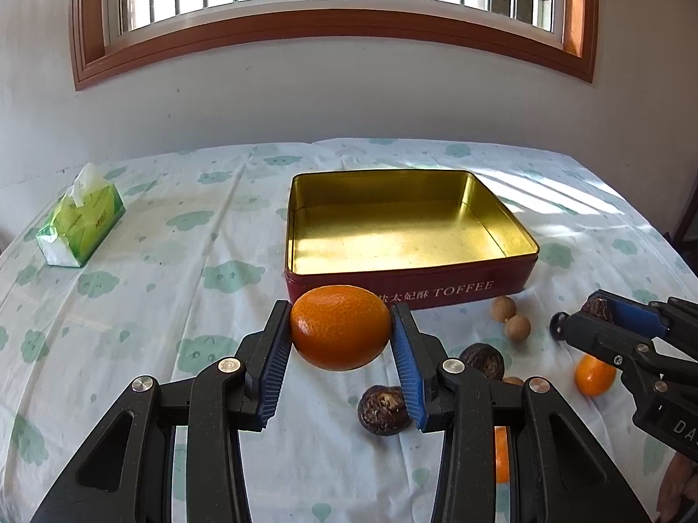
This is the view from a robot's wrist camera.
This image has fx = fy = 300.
(1) Suppose a laser rangefinder on the camera measures both. Which reflection returns later, the orange located at 339,326 or the dark wrinkled fruit located at 382,415?
[A] the dark wrinkled fruit
[B] the orange
Solution: [A]
(2) If the camera were focused on the dark wrinkled fruit located at 382,415, would switching to the orange located at 339,326 mean focusing nearer?
[A] yes
[B] no
Solution: [A]
(3) In the picture, is moving to the green tissue box located at 89,208 from the centre a move away from or towards the left edge?
[A] towards
[B] away from
Solution: [A]
(4) If the picture loses rows of pixels from its bottom, does the orange located at 339,326 outlast the dark wrinkled fruit located at 382,415?
[A] no
[B] yes
Solution: [B]
